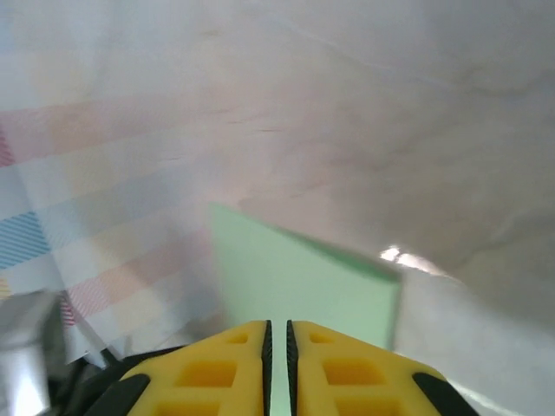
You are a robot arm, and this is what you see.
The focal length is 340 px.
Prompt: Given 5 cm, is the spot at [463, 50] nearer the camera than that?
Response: nope

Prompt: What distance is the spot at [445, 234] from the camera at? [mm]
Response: 88 mm

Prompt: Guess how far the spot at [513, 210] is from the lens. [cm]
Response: 7.5 cm

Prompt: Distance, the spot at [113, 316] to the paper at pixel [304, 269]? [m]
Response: 0.372 m

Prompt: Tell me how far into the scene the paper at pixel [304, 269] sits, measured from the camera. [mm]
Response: 132 mm

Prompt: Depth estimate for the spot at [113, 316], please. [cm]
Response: 41.9 cm

